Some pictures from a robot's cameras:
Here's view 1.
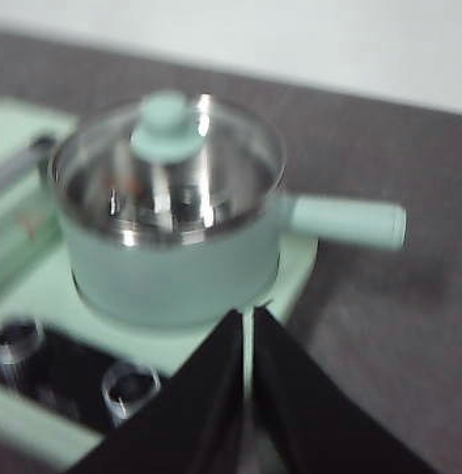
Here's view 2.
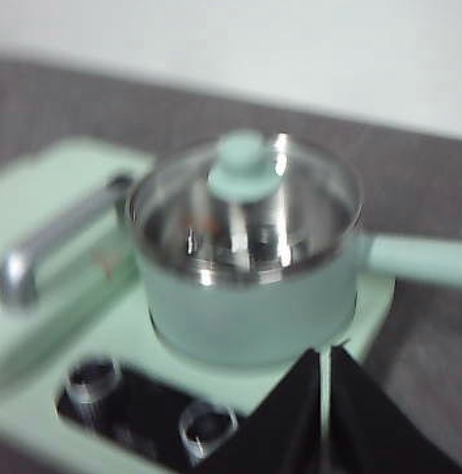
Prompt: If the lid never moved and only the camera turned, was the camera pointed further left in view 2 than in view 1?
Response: yes

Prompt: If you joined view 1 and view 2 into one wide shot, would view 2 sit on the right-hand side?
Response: no

